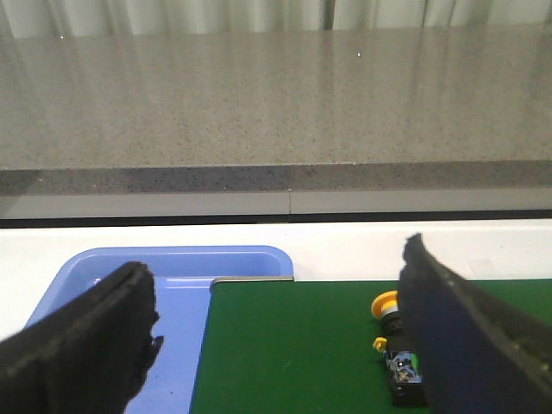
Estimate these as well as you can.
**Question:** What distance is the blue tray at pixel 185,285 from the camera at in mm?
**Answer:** Approximately 482 millimetres

